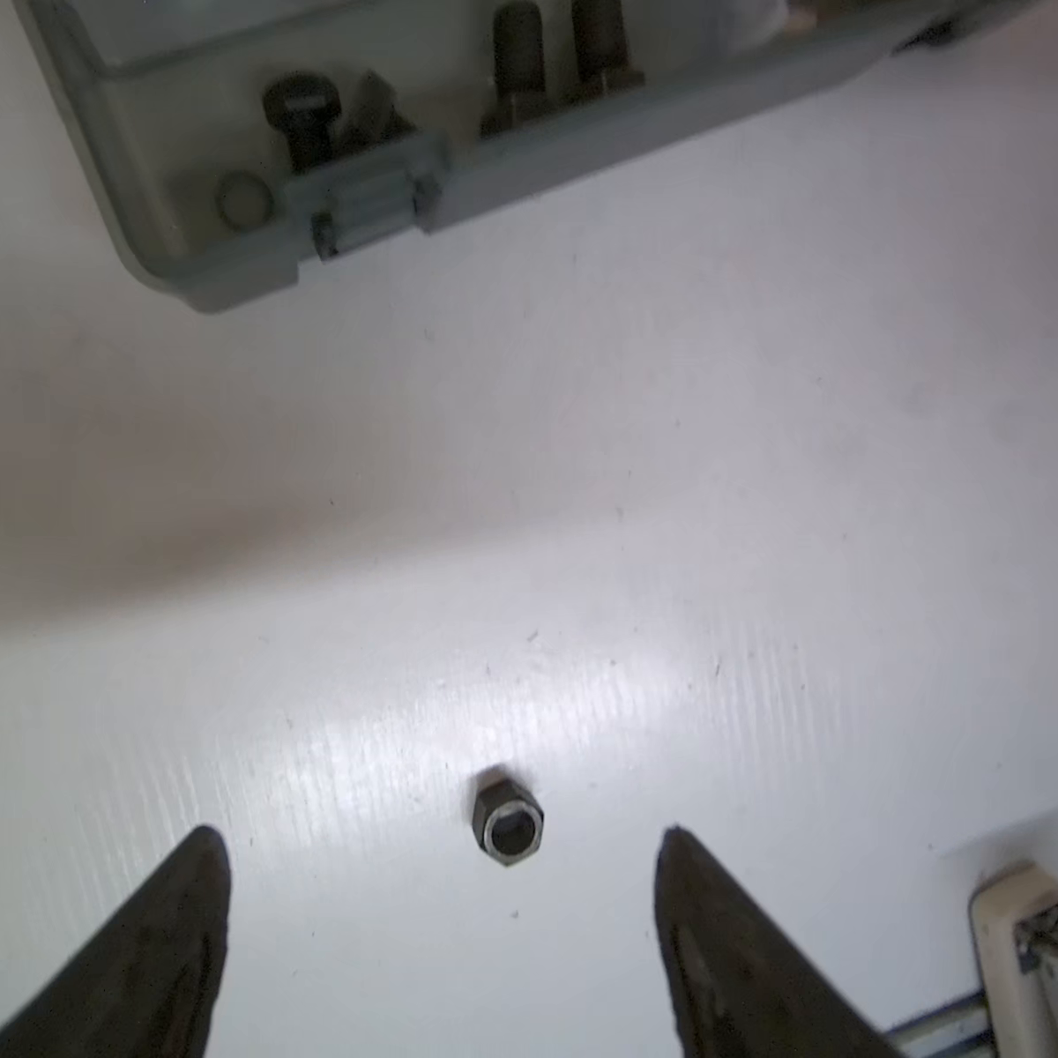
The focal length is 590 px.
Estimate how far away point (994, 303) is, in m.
0.218
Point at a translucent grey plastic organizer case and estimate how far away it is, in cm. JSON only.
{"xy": [160, 71], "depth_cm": 15.7}
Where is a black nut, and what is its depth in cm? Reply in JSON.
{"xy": [507, 809], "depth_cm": 18.6}
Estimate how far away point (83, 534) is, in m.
0.166
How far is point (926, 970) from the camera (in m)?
0.241
